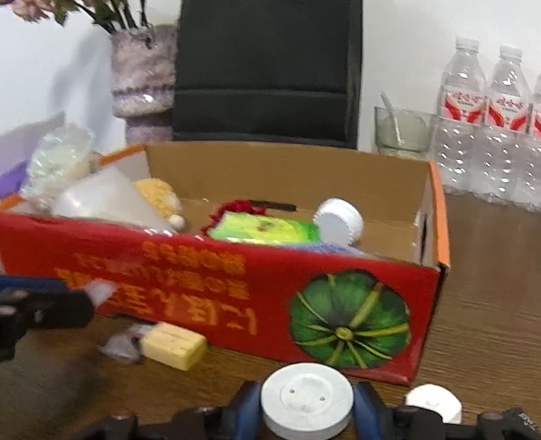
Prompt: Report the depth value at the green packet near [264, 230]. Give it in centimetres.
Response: 23.9

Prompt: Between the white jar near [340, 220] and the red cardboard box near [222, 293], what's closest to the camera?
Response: red cardboard box

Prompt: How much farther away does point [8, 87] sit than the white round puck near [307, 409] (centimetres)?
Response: 74.6

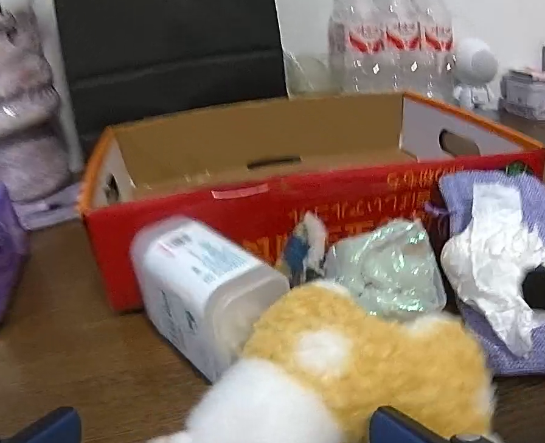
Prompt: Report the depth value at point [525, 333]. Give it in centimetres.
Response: 20.4

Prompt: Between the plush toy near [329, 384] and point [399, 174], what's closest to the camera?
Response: plush toy near [329, 384]

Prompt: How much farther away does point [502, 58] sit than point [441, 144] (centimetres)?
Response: 29.1

